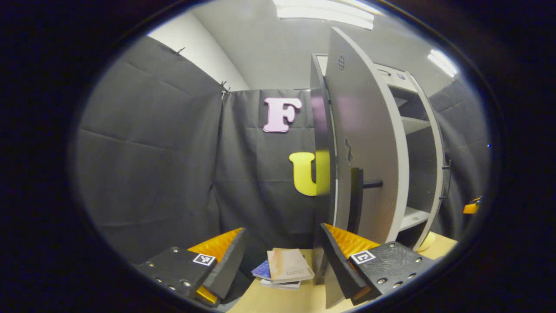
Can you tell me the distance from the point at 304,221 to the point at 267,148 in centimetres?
60.1

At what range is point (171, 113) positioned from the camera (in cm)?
52.9

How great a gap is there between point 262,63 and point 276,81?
501 mm

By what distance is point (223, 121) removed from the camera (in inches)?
36.90

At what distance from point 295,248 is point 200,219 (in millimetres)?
652

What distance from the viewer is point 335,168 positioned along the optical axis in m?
0.368

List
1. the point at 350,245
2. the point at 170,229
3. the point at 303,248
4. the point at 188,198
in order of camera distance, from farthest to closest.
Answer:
the point at 303,248 > the point at 188,198 > the point at 170,229 > the point at 350,245

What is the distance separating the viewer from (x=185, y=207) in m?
0.555

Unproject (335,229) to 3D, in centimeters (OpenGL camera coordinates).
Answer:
(6.1, -8.4, -11.9)

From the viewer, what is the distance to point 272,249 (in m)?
0.770

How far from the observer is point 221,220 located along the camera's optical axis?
77.2cm

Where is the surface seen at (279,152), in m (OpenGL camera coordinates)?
(0.016, 0.046, -0.918)

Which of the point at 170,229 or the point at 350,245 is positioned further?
the point at 170,229

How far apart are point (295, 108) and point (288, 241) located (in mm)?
1083

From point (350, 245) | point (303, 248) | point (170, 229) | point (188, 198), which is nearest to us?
point (350, 245)

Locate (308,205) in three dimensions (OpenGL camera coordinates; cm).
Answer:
(19.8, -34.4, -83.7)

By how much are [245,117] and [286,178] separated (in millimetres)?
575

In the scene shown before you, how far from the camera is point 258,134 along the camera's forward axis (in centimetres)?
93.4

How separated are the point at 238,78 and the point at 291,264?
2.288 m

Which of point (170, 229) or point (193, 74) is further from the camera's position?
point (193, 74)

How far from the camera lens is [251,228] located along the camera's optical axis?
0.794m

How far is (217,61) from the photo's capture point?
1.068 metres

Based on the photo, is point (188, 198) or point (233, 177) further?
point (233, 177)
